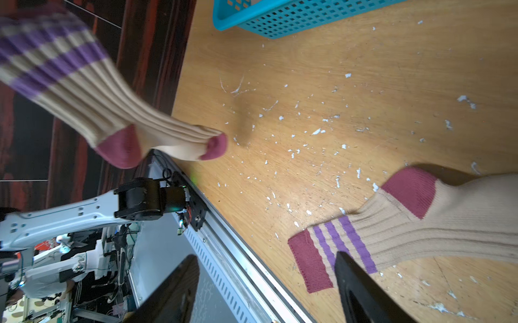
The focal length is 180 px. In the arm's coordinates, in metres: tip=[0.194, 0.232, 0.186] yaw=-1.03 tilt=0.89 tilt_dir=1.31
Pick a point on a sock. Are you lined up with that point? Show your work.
Sock: at (421, 218)
Where the gripper would land if it went straight down: (352, 219)
Gap right in the picture ≈ 0.065 m
Gap up in the picture ≈ 0.009 m
Picture right, in the arm's axes = (cos(yaw), sin(yaw)) = (cos(-1.03), sin(-1.03)) = (0.515, -0.857)
Picture up, in the arm's axes = (-sin(yaw), cos(yaw)) = (0.857, 0.515)
Move = gap right × picture right + gap up × picture up = 0.065 × (0.515, -0.857) + 0.009 × (0.857, 0.515) = (0.041, -0.051) m
Goal = tip + move = (0.194, 0.232) + (0.041, -0.051) = (0.235, 0.181) m
Distance to move = √(0.041² + (-0.051)²) = 0.065 m
Lined up (within 0.02 m)? 0.065 ≥ 0.02, so no
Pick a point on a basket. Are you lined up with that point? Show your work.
Basket: at (274, 19)
Where the gripper would land if it went straight down: (352, 219)
Gap right in the picture ≈ -0.075 m
Gap up in the picture ≈ 0.260 m
Picture right, in the arm's axes = (cos(yaw), sin(yaw)) = (cos(-1.03), sin(-1.03)) = (0.515, -0.857)
Picture up, in the arm's axes = (-sin(yaw), cos(yaw)) = (0.857, 0.515)
Move = gap right × picture right + gap up × picture up = -0.075 × (0.515, -0.857) + 0.260 × (0.857, 0.515) = (0.184, 0.198) m
Goal = tip + move = (0.194, 0.232) + (0.184, 0.198) = (0.378, 0.430) m
Distance to move = √(0.184² + 0.198²) = 0.270 m
Lined up (within 0.02 m)? 0.270 ≥ 0.02, so no
